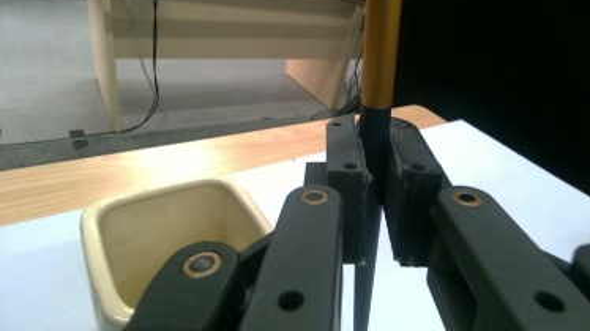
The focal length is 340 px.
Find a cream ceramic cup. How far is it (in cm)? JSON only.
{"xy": [141, 226], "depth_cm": 19.5}
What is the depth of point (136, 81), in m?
1.89
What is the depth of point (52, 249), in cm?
26.2
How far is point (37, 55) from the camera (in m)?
1.93
